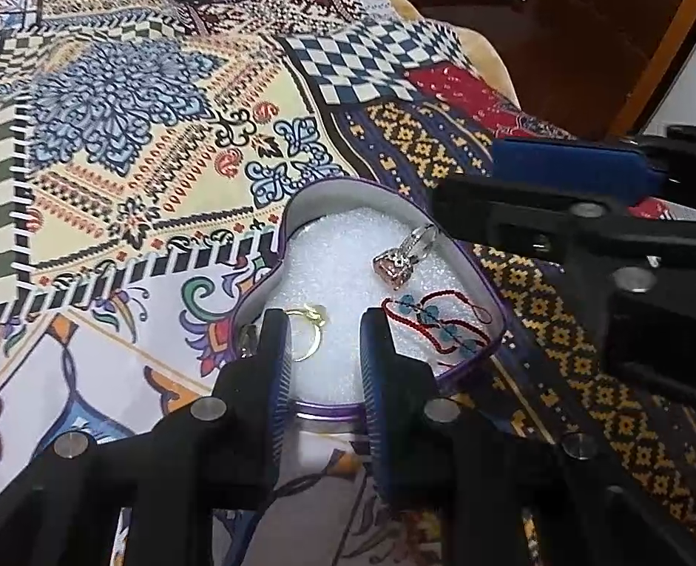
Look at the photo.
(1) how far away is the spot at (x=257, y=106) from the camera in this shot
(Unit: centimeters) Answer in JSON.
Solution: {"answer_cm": 23.5}
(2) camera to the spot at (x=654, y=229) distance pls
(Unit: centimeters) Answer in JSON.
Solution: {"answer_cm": 6.9}
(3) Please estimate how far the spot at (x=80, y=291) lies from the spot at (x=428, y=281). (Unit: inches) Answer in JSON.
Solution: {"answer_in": 5.9}
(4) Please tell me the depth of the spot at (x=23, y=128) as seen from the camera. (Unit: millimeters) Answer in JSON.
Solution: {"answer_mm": 199}
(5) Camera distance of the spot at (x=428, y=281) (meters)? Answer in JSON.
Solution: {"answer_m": 0.182}
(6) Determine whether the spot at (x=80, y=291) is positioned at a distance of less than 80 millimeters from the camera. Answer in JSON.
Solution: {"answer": false}
